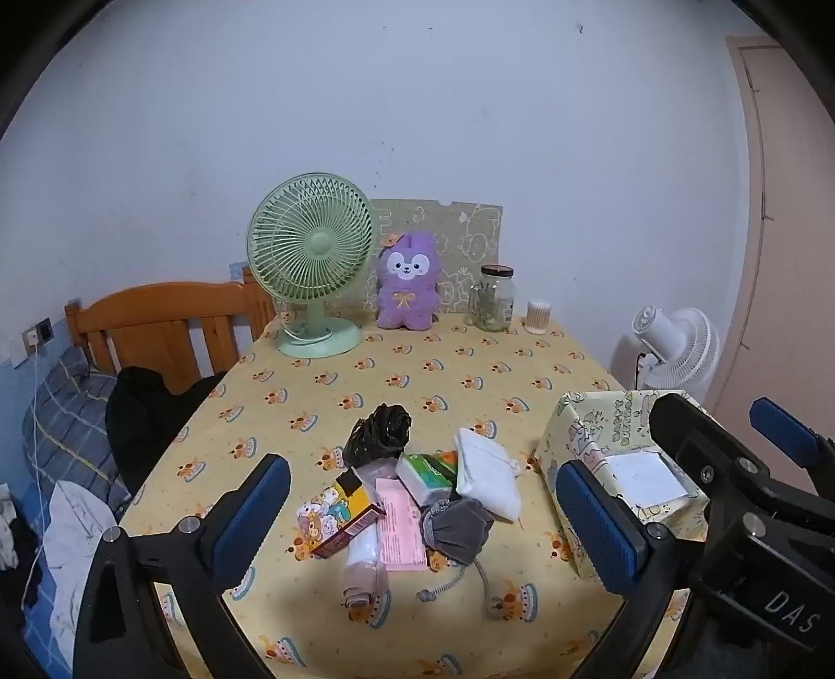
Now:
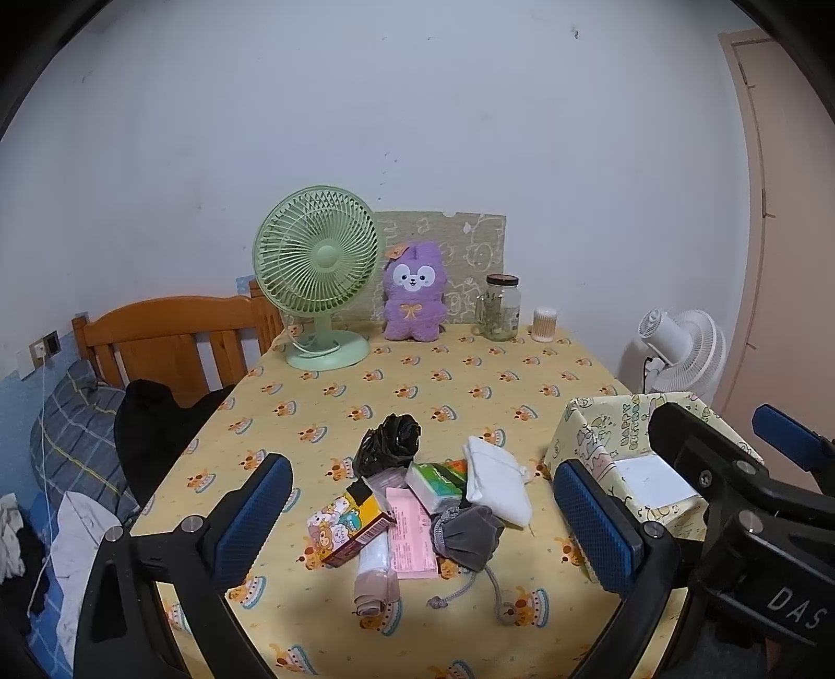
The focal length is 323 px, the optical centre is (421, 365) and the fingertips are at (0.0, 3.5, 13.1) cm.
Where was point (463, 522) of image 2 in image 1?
[453, 515]
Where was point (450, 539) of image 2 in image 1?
[439, 532]
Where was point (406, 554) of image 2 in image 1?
[395, 546]
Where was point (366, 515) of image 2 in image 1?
[355, 506]
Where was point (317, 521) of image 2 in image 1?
[306, 511]
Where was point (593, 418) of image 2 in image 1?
[585, 413]
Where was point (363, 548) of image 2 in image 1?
[352, 539]
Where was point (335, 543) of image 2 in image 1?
[324, 534]
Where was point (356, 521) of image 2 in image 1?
[345, 512]
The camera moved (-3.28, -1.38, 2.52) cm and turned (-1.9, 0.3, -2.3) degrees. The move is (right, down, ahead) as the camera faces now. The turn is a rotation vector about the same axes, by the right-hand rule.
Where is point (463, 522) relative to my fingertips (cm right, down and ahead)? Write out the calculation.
Same point in image 1: (453, 515)
Lens distortion: too large to triangulate
Depth by eye ≈ 23.3 cm
Right of the camera ≈ 3.4 cm
Down from the camera ≈ 12.5 cm
From the fingertips = (right, down, depth) - fingertips = (3.4, 12.5, 23.3) - (0.0, 3.5, 13.1) = (3.4, 9.0, 10.2) cm
Between the fingers? no
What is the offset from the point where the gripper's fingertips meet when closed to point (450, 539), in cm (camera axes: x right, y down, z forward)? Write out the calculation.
Same point in image 1: (439, 532)
Lens distortion: too large to triangulate
Depth by eye ≈ 23.4 cm
Right of the camera ≈ 2.4 cm
Down from the camera ≈ 14.2 cm
From the fingertips = (right, down, depth) - fingertips = (2.4, 14.2, 23.4) - (0.0, 3.5, 13.1) = (2.4, 10.7, 10.3) cm
Between the fingers? no
